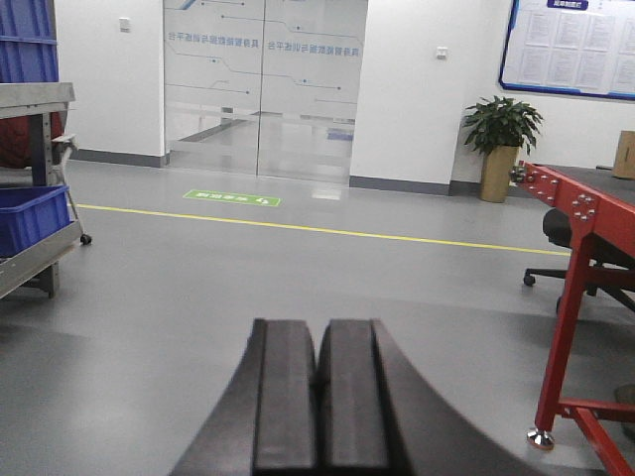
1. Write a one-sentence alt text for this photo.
A wide indoor workspace with a grey floor, a yellow floor line, blue bins on the left and a red-framed table on the right, seen past a dark gripper.
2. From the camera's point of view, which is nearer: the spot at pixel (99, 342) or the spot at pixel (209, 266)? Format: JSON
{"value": "spot at pixel (99, 342)"}
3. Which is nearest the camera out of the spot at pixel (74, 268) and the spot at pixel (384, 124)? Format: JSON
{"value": "spot at pixel (74, 268)"}
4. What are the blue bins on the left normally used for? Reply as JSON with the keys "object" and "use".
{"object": "blue bins", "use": "storing and carrying items"}
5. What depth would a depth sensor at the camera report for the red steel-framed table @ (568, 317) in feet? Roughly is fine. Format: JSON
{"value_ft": 5}
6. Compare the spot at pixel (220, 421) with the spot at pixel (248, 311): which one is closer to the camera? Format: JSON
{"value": "spot at pixel (220, 421)"}
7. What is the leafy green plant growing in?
A tall tan planter
